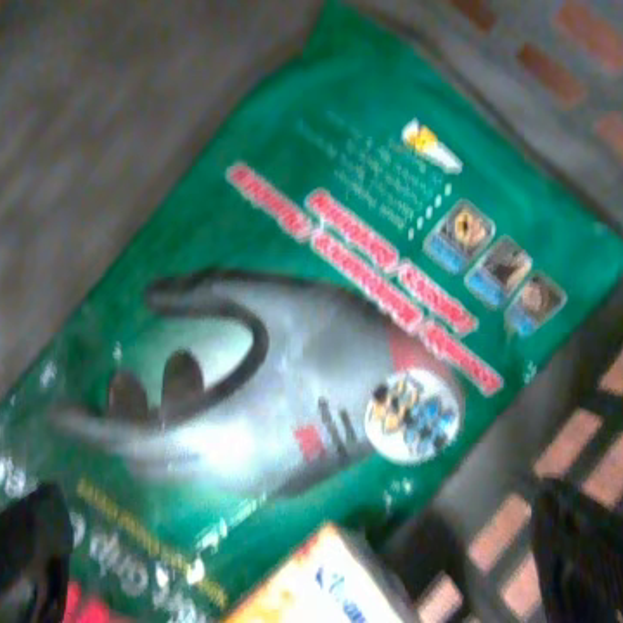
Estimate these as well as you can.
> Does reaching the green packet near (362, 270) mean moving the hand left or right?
right
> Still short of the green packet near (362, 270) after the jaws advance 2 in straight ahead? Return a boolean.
true
